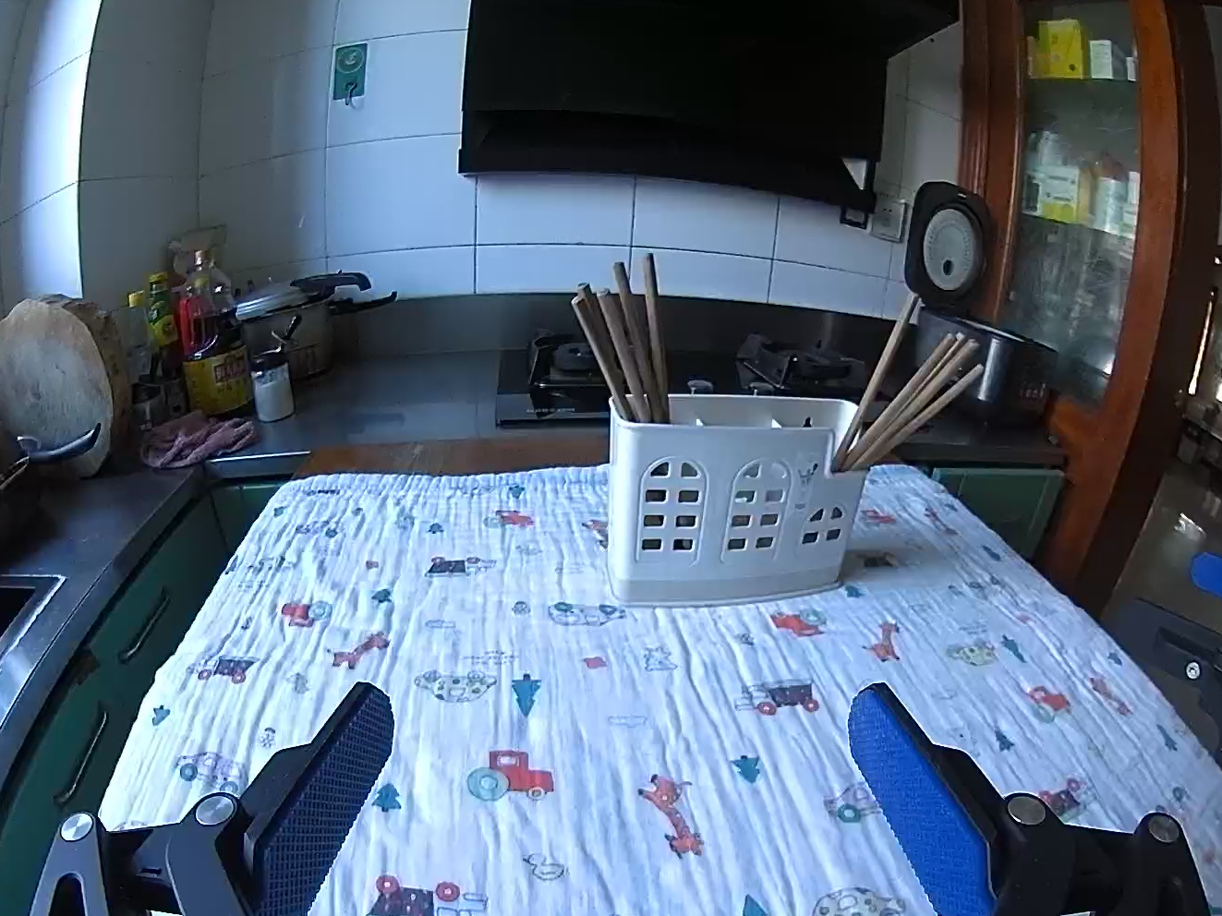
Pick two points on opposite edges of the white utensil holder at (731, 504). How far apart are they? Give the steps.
Physical span ≈ 15.3 cm
Opposite edges: (736, 396), (736, 601)
Span in pixels = 601 − 396 = 205 px
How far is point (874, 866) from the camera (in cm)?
23.0
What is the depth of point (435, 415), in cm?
79.2
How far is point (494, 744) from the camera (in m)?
0.297
